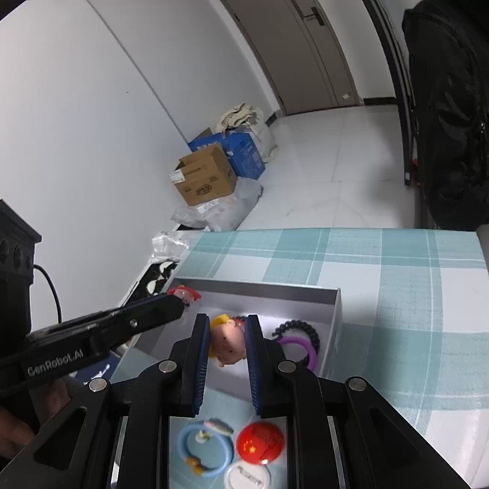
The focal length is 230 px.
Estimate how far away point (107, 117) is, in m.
0.813
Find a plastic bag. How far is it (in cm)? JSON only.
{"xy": [225, 213], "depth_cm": 104.2}
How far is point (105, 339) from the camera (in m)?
0.105
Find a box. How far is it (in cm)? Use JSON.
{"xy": [204, 175], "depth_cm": 103.7}
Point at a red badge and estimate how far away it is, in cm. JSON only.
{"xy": [260, 442], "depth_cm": 15.0}
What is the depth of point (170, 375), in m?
0.072
